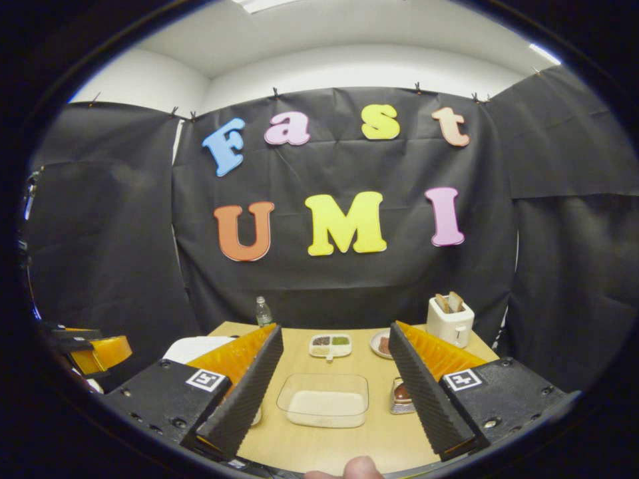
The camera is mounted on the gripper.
The spot at (341, 200) — depth? Reply in plain English.
The depth is 38.7in.

What's the z-distance of the spot at (432, 105) from the camera? Reply in plain English.
Roughly 35.4in from the viewpoint.

The spot at (305, 205) closer than 80in to the lens? Yes or no?
yes

Tell me the distance from the viewpoint to the spot at (511, 188). Reply in plain English.
That's 30.8in.

Estimate how far from the lens the spot at (286, 269) is. Reply in plain English.
I'd say 38.9in.

